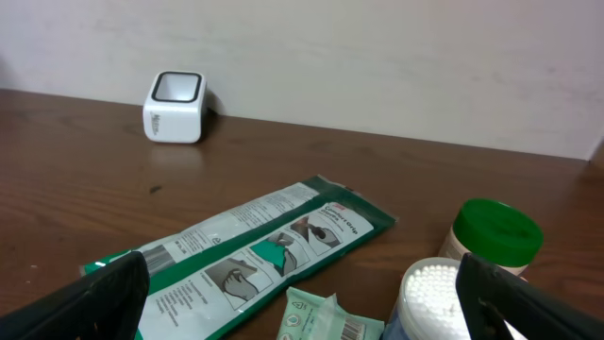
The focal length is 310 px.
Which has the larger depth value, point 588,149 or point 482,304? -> point 588,149
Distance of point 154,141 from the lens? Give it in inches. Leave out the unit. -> 19.4
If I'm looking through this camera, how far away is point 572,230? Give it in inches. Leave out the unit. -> 16.0
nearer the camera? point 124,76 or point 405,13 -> point 405,13
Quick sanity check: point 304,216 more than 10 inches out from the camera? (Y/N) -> Y.
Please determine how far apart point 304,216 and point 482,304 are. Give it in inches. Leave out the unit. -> 10.5
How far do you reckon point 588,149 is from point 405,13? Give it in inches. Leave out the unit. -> 18.0
